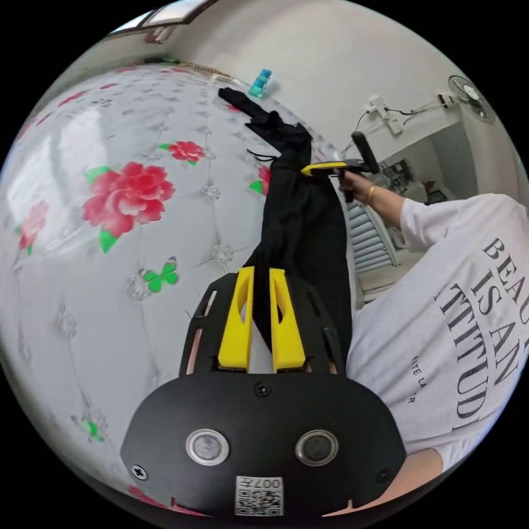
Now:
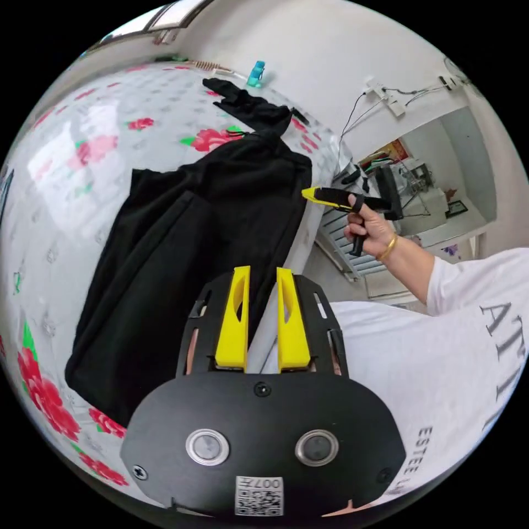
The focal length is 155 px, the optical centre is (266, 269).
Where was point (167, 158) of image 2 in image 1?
[254, 218]
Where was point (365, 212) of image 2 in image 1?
moved
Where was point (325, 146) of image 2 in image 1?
hidden
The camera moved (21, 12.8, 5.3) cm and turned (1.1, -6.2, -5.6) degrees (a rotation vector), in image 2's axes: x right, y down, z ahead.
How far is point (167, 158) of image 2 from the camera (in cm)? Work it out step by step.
Same point in image 1: (254, 218)
Lens distortion: too large to triangulate
Depth: about 22.0 cm
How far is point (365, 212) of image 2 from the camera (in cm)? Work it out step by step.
Same point in image 1: it moved, so can't triangulate
Depth: about 22.5 cm
